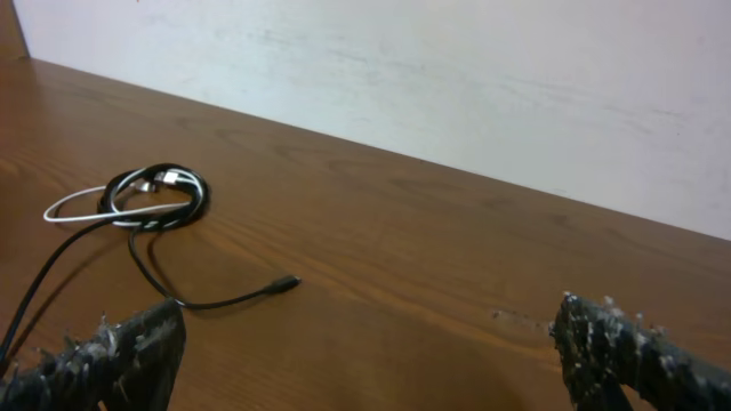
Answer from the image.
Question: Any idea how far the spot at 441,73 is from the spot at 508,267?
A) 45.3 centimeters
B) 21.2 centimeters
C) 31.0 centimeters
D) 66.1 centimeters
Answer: C

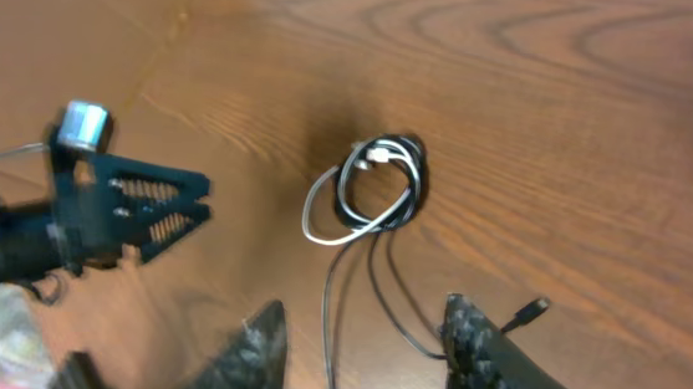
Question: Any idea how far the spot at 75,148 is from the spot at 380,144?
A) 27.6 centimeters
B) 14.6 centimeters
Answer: A

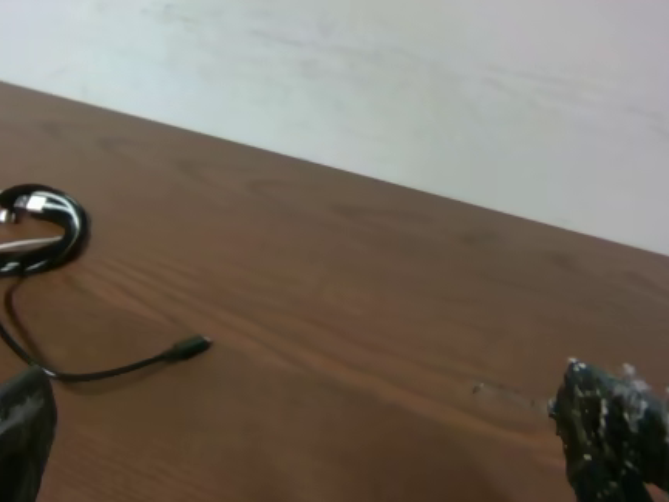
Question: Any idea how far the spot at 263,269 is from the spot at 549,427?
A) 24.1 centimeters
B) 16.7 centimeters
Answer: A

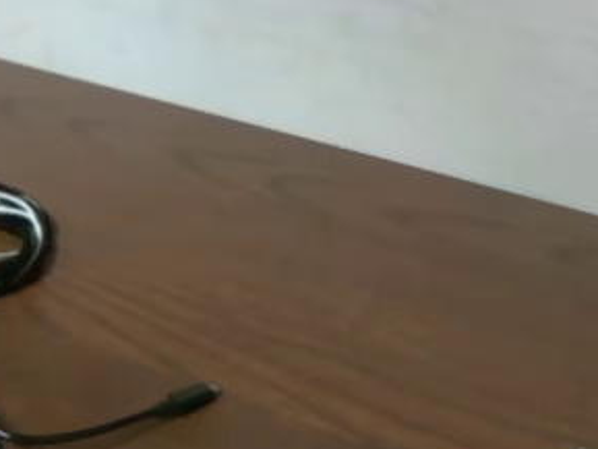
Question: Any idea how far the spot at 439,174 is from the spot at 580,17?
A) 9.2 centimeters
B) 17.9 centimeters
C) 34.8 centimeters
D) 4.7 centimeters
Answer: B

